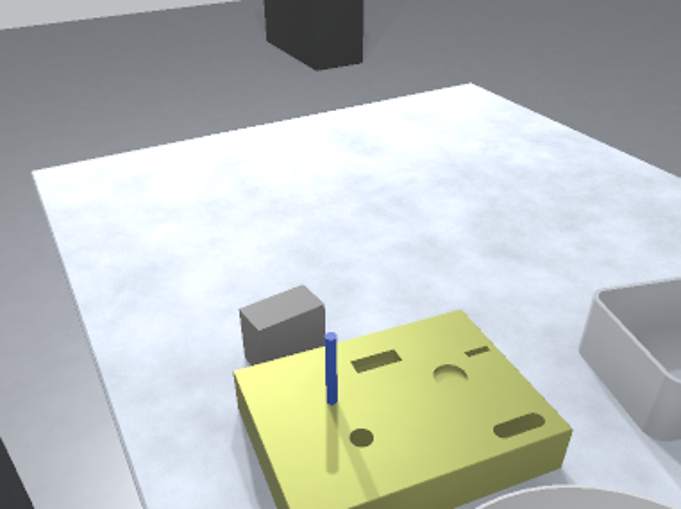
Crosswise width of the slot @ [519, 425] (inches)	0.4
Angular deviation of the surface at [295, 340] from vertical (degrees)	0
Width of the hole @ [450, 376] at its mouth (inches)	0.8
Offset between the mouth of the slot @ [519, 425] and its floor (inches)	0.5
